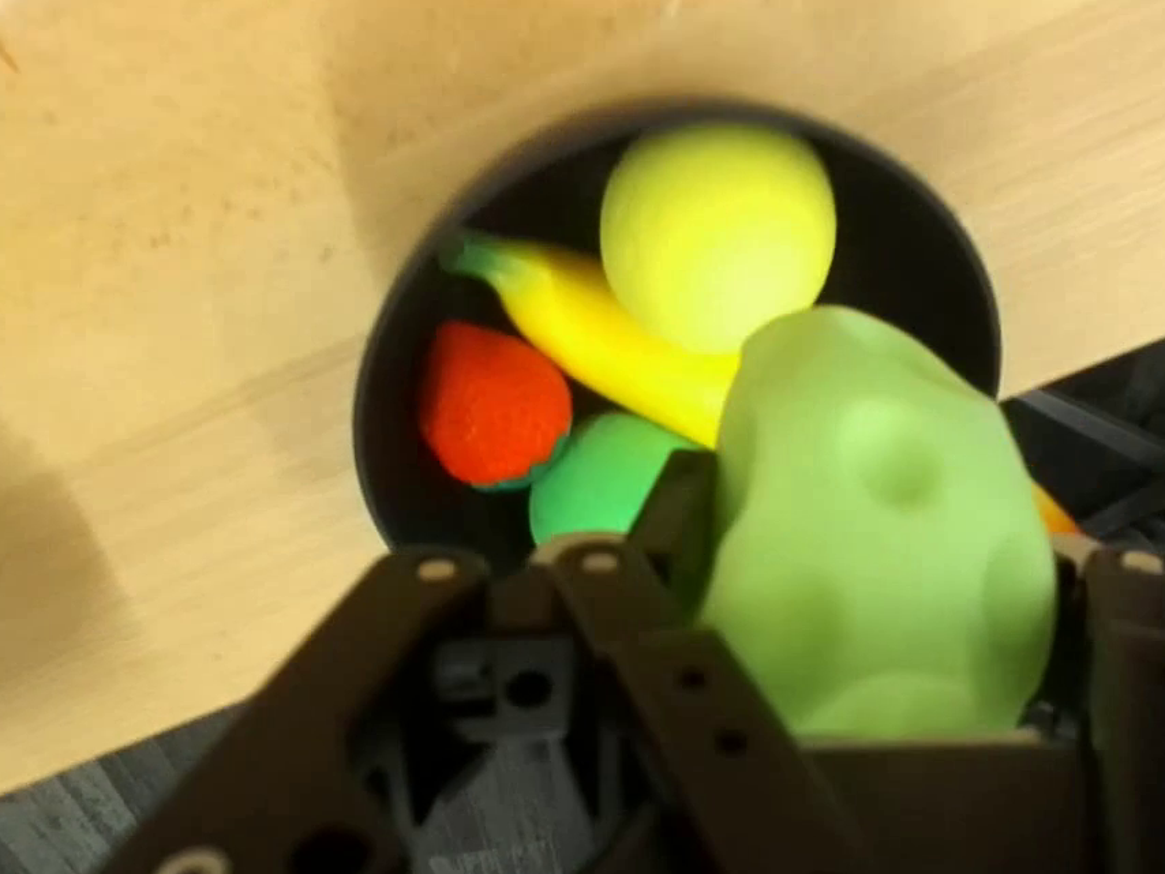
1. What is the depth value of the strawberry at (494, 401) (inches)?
About 11.8 inches.
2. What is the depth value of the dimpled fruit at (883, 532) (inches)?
About 5.3 inches.
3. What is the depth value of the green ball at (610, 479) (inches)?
About 11.7 inches.
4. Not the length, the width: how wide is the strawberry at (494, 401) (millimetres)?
Best guess: 46 millimetres.
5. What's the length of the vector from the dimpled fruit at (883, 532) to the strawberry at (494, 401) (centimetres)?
About 18.5 centimetres, straight-line.
